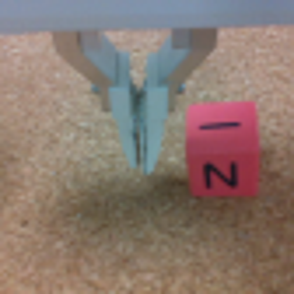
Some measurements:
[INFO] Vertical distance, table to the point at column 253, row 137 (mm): 33
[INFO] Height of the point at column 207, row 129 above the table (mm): 33
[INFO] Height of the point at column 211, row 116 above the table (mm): 34
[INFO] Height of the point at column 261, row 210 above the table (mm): 0
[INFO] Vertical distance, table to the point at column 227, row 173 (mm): 18
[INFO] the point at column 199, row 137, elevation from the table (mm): 33
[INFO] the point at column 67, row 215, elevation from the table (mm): 0
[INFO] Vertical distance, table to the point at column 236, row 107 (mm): 34
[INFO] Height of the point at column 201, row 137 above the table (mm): 33
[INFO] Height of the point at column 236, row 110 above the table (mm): 34
